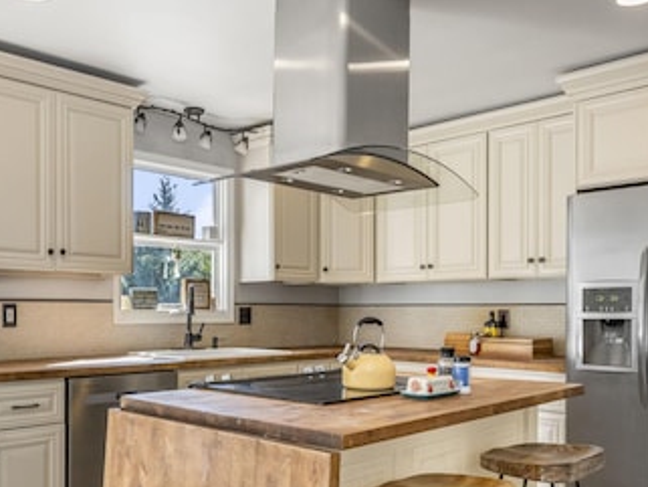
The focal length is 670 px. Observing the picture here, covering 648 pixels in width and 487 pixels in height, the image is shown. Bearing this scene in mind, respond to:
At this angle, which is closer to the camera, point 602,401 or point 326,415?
point 326,415

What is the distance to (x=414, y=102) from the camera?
4.18m

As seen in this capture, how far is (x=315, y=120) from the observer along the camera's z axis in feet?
7.61

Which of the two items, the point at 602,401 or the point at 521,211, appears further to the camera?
the point at 521,211

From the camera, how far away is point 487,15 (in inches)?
120

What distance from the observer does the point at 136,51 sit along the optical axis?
3365 millimetres

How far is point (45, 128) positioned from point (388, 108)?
184 cm

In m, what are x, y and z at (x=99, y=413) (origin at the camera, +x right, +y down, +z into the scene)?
(-1.08, 0.81, 3.09)

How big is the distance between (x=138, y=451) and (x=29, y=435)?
120cm

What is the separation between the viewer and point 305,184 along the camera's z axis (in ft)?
8.57

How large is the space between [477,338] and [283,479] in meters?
2.72

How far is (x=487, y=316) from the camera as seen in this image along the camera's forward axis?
4497 mm

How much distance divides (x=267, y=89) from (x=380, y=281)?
1524 millimetres

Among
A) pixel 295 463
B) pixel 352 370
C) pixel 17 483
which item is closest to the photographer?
pixel 295 463

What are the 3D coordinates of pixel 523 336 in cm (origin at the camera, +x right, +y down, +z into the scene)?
(124, 59, 431)

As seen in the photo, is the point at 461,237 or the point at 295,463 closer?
the point at 295,463

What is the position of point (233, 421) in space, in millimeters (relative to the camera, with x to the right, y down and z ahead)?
(-245, 476, 1750)

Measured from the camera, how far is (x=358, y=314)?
17.2 ft

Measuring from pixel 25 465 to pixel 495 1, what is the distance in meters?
2.82

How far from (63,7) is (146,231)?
1564mm

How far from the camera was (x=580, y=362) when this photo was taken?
338 cm

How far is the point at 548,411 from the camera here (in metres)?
3.59

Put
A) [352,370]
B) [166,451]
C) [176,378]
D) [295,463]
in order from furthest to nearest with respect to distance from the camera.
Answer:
[176,378]
[352,370]
[166,451]
[295,463]
